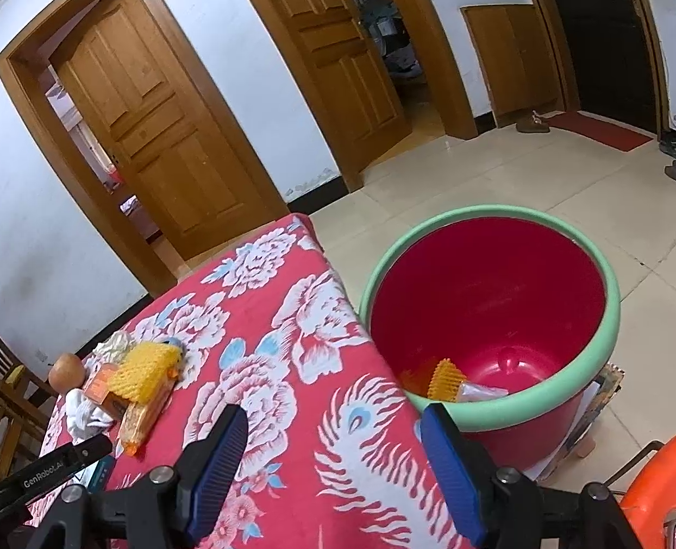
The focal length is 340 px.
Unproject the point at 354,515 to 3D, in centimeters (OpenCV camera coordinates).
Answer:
(1.0, 12.8, 14.5)

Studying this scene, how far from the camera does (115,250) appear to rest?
1.616 m

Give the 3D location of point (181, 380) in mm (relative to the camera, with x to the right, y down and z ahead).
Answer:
(-161, 104, 301)

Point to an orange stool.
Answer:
[656,488]

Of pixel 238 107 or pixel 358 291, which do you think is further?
pixel 238 107

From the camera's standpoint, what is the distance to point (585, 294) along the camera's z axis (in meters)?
0.256

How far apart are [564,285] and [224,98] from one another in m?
1.690

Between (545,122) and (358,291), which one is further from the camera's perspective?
(545,122)

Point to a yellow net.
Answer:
(446, 379)

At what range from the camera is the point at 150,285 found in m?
1.801

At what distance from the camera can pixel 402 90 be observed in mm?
3278

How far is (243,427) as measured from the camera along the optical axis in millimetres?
105

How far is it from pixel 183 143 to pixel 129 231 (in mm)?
614

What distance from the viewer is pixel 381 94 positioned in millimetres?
2179

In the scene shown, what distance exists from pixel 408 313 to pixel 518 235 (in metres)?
0.157

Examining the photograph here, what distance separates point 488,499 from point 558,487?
0.663 metres

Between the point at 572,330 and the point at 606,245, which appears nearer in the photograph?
the point at 572,330

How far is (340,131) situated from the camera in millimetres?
1774

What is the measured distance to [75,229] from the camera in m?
1.462
